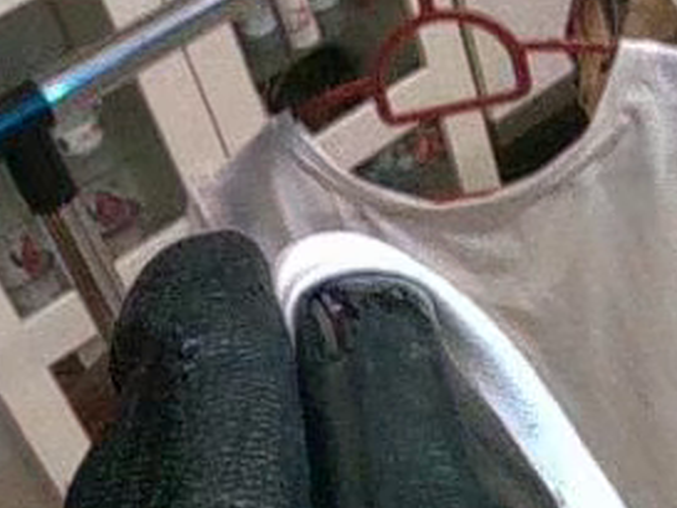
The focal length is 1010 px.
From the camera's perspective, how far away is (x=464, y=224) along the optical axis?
0.573 meters

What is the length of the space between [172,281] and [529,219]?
0.496 m

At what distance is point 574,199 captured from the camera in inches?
21.87

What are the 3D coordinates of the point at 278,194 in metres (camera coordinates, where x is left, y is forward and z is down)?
(0.035, 0.579, -0.034)

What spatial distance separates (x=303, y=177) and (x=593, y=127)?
15.6 centimetres

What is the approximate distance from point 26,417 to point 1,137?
28.95 inches

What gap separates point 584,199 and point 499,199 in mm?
43

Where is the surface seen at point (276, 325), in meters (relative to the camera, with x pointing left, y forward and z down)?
(0.005, 0.079, 0.006)

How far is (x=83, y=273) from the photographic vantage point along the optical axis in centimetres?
44.2

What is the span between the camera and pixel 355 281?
0.090 m

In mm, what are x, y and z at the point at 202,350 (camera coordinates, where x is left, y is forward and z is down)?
(10, 72, 7)

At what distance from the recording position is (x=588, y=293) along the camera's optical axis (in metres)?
0.590

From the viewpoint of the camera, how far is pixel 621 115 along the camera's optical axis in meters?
0.527

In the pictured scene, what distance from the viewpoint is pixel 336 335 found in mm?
81

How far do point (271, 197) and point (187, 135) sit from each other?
0.503 metres

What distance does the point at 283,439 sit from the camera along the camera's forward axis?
6.7 cm

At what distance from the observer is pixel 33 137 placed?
39.9 centimetres
